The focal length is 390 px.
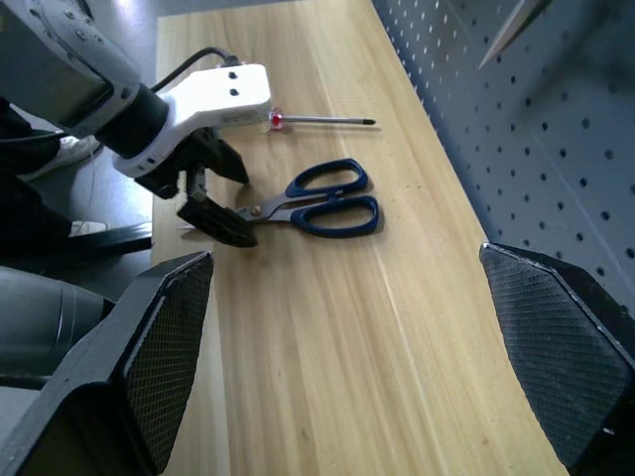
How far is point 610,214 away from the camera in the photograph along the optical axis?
0.705ft

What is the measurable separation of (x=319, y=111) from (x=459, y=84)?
141mm

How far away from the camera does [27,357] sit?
350mm

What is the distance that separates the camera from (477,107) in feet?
1.081

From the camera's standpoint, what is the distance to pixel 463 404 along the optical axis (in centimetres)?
26.7

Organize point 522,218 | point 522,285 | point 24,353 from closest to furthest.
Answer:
point 522,285 < point 522,218 < point 24,353

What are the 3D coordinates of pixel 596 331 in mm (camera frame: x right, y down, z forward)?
(46, 16, 62)

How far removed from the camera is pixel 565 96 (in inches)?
9.12

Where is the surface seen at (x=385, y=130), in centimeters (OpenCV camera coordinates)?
(7.4, -10.7, 40.2)

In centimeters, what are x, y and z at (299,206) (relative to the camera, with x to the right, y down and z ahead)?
(-1.2, -2.5, 35.5)

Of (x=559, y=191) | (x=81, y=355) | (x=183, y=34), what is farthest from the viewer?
(x=183, y=34)

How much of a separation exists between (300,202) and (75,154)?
43.85 inches

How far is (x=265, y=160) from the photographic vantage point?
38.4 cm

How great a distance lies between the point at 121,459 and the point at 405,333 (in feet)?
0.832

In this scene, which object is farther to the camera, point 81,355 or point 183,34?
point 183,34

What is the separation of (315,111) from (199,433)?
1.040 feet

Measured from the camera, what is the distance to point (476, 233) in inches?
13.32

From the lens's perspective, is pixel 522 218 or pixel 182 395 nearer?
pixel 182 395

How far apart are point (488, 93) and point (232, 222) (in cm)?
22.6

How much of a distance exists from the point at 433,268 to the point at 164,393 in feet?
0.917

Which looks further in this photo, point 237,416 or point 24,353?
point 24,353

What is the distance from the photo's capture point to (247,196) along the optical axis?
1.188 ft

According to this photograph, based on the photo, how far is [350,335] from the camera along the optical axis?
11.52 inches
